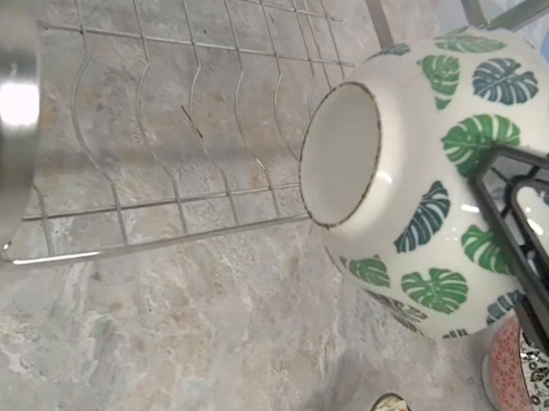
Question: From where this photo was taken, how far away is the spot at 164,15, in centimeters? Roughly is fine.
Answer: about 39 centimeters

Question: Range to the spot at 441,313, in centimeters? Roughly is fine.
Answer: about 20 centimeters

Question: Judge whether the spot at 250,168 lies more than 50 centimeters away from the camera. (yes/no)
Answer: no

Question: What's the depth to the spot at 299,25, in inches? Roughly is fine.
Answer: about 19 inches

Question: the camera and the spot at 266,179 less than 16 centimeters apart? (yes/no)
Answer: no

